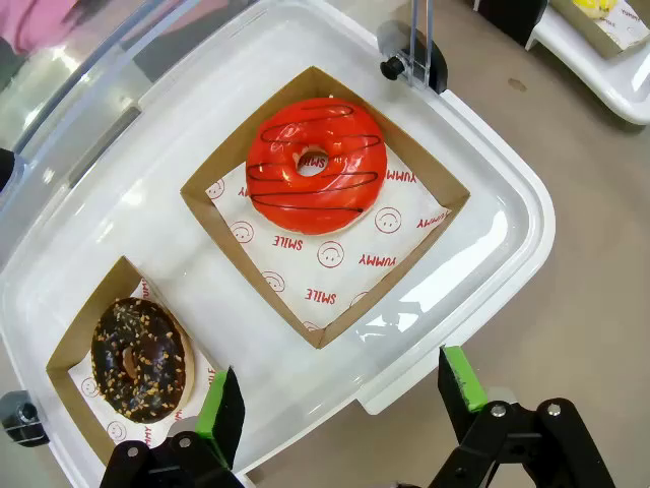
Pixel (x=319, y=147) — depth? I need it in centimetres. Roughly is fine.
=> 23 centimetres
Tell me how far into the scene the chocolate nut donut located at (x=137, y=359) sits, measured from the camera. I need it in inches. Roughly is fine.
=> 9 inches
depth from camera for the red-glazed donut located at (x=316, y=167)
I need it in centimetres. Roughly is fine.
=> 24 centimetres
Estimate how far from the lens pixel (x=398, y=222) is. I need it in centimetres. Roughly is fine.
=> 23 centimetres
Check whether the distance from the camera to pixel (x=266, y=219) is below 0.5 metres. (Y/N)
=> Y
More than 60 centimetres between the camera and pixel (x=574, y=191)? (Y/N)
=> N
